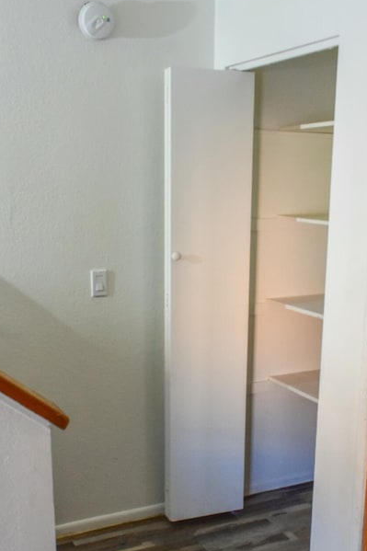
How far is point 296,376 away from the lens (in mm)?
3167

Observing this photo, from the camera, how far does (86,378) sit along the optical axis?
280cm

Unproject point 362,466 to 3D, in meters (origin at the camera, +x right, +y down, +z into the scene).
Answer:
(0.58, 0.62, 2.13)

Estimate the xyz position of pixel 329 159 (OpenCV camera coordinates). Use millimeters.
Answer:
(689, -541, 3226)

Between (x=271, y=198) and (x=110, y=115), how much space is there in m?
0.82

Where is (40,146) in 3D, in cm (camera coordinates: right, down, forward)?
(-55, -49, 262)

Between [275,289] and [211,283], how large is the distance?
0.45m

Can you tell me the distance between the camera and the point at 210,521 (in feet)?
9.69

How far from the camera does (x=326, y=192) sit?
3241mm

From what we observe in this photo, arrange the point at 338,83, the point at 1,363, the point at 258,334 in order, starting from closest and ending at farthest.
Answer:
the point at 338,83 < the point at 1,363 < the point at 258,334

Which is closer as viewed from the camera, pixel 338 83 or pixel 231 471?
pixel 338 83

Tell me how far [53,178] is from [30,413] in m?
1.21

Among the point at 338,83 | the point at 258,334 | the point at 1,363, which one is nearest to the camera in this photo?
the point at 338,83

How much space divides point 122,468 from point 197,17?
76.5 inches

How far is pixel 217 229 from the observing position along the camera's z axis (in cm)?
279

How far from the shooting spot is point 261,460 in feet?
10.5

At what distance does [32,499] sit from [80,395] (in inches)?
42.7

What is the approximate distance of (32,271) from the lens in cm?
265

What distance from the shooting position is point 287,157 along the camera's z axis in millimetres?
3109

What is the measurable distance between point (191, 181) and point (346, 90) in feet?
2.51

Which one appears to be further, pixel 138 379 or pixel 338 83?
pixel 138 379

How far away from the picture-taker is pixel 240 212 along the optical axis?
112 inches
